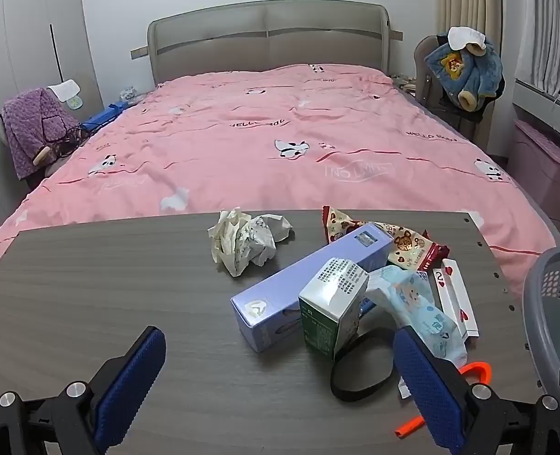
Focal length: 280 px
Question: Which of the two, the spot at pixel (130, 193) or the spot at pixel (448, 331), is further from the camera? Reply in plain English.
Answer: The spot at pixel (130, 193) sits farther back.

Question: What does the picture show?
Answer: Two blue gripper fingers reach over a table holding boxes, crumpled wrappers and other small items, with a pink-covered bed behind it.

Question: What's the depth to the crumpled paper near (248, 239)? A rough figure will do. Reply in plain English.
Answer: Approximately 10 inches.

Question: Calculate the distance from the crumpled paper near (248, 239) to the grey table near (94, 294). A rough figure will do. Reply in plain English.
Answer: The distance is about 8 inches.

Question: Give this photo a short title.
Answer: Cluttered tabletop beside a bed

Question: Okay, how far behind the grey table near (94, 294) does the spot at pixel (68, 120) sit? A rough figure will do. Reply in plain English.
Answer: 38 inches more distance.

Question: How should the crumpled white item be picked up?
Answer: Pinch it gently from above so it isn't crushed further.

